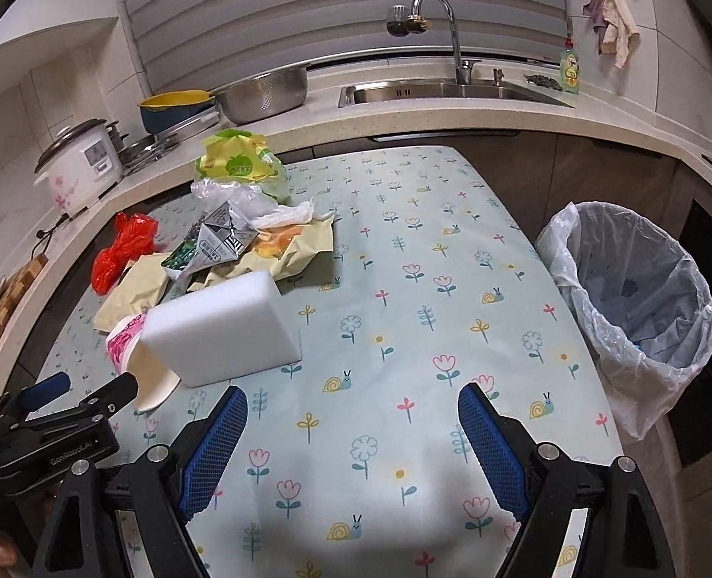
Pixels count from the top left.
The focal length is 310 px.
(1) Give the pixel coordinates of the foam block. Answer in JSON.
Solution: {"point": [225, 328]}
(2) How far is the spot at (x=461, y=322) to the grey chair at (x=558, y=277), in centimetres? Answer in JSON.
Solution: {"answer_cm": null}
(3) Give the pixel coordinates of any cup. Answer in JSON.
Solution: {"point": [137, 358]}
